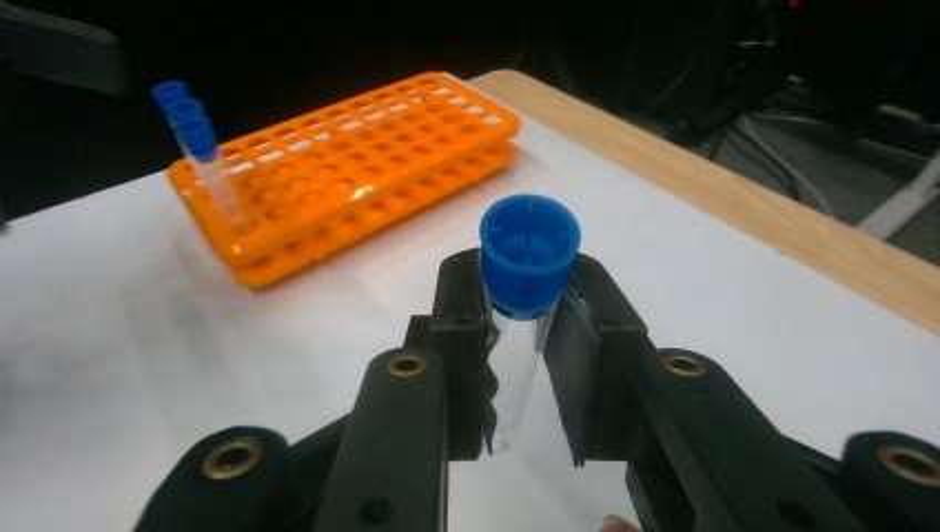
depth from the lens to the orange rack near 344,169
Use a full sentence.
The estimated depth of the orange rack near 344,169 from the camera is 0.337 m.
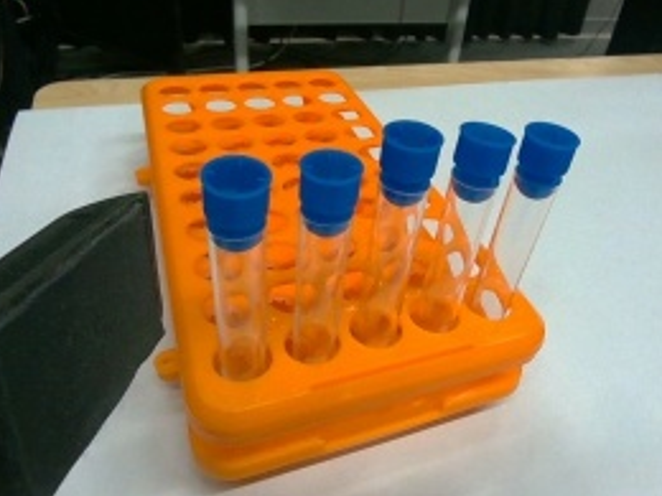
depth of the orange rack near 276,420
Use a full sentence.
The estimated depth of the orange rack near 276,420 from the camera is 0.162 m.
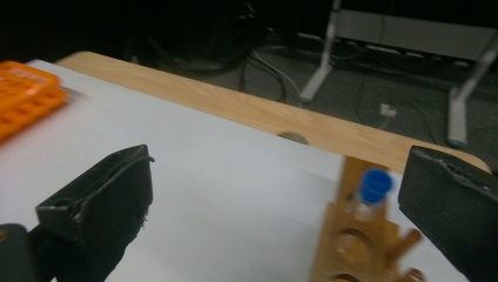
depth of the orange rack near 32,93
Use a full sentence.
The estimated depth of the orange rack near 32,93 from the camera is 0.359 m.
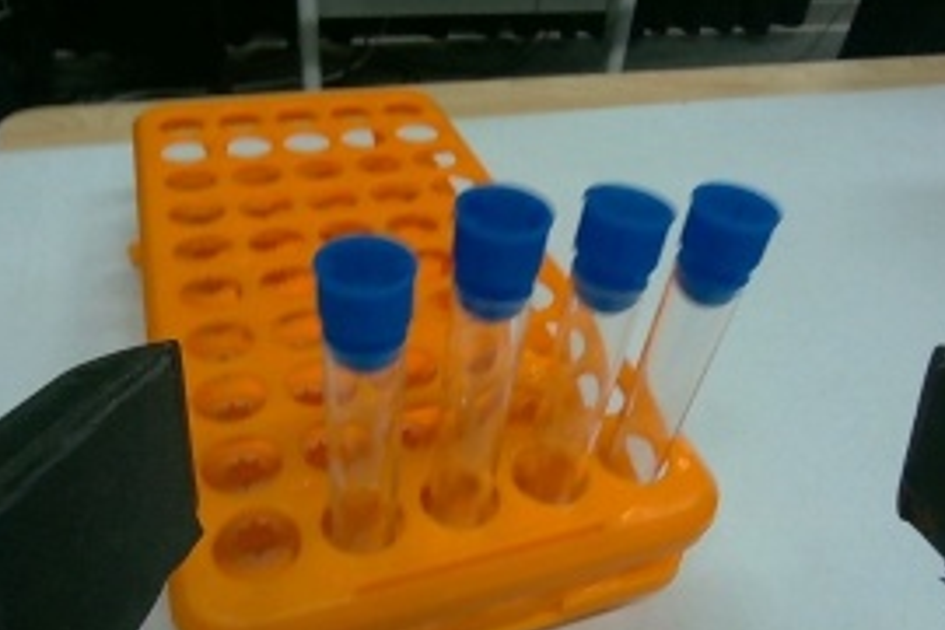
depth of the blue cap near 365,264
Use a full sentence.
The estimated depth of the blue cap near 365,264 from the camera is 0.121 m.
